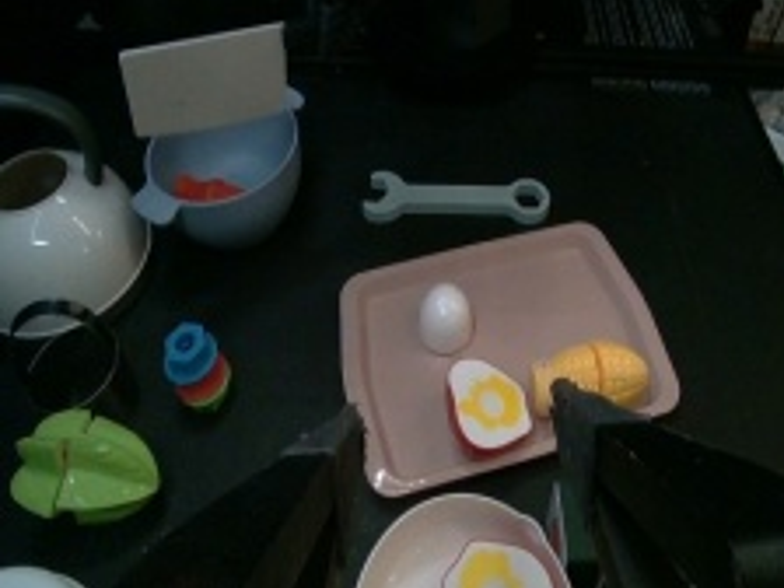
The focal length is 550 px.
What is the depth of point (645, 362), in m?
0.405
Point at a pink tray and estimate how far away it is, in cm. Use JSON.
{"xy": [533, 295], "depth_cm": 44.2}
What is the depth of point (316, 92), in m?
0.582
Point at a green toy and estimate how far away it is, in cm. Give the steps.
Position in the image: (82, 463)
Opposite edges: (23, 456), (158, 480)
Size in the image = sqrt((158 - 23)^2 + (480 - 456)^2) = 137 px
Real size: about 7.8 cm
Distance from the camera = focal length * real size / size in the image = 550 * 7.8 / 137 = 31.3 cm
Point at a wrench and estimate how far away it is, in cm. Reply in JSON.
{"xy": [526, 201], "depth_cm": 50.2}
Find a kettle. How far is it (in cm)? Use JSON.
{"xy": [71, 229], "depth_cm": 38.7}
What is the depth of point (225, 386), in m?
0.375
